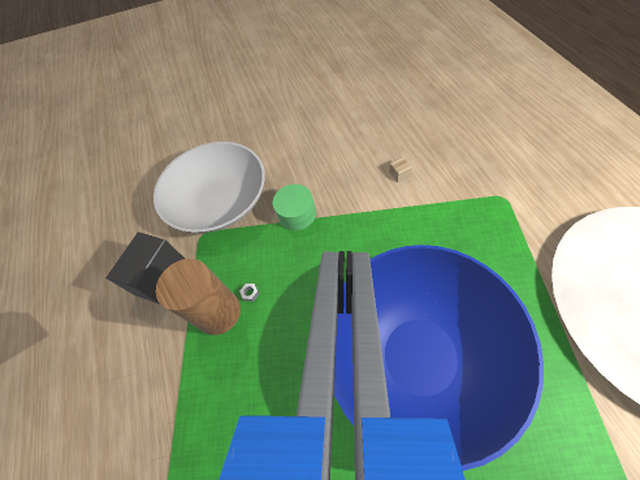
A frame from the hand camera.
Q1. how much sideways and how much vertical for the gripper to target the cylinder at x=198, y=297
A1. Left 4.7 inches / down 3.5 inches.

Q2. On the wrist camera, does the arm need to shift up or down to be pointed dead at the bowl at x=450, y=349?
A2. Down.

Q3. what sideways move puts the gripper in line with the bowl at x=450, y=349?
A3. Right 3.8 inches.

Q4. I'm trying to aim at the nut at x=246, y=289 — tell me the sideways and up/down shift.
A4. Left 4.1 inches / down 5.0 inches.

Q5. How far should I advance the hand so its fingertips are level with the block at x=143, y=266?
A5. 6.9 inches.

